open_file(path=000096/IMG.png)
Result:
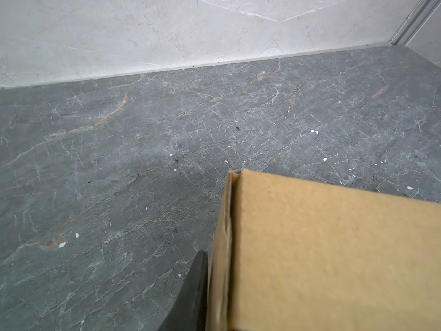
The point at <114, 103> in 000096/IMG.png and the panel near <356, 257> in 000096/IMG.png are 0.352 m apart.
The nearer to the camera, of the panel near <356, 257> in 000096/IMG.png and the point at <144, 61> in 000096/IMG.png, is the panel near <356, 257> in 000096/IMG.png.
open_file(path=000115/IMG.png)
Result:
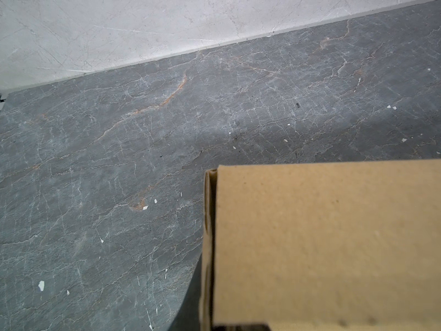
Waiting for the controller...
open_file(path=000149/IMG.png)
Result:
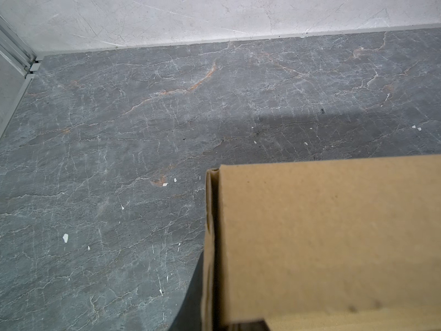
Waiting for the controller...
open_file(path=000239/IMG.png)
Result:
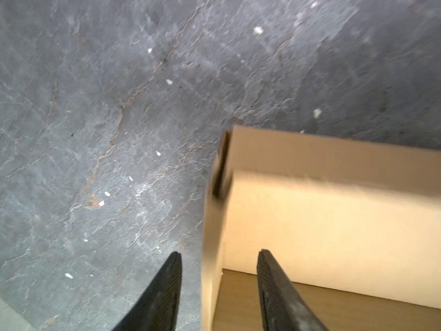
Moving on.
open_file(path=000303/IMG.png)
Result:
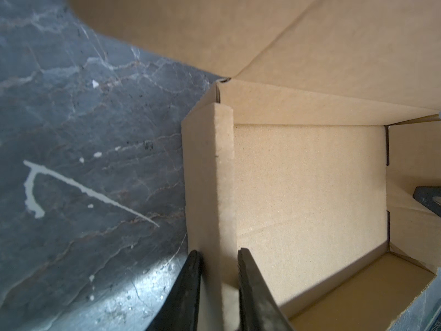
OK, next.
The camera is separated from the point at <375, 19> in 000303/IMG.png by 0.042 m.
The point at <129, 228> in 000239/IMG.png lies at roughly 0.201 m from the camera.
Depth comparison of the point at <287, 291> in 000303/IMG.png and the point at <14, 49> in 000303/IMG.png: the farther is the point at <287, 291> in 000303/IMG.png.
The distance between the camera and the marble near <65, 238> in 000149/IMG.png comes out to 0.228 m.
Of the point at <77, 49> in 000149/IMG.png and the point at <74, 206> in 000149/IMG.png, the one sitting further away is the point at <77, 49> in 000149/IMG.png.
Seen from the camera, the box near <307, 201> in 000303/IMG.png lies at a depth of 0.170 m.
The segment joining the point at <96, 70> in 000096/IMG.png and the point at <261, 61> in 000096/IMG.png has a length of 0.341 m.
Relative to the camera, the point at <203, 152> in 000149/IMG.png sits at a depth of 0.265 m.
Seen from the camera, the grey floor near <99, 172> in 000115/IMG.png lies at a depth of 0.262 m.
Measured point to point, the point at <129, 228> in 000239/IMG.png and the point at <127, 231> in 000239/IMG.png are 0.006 m apart.
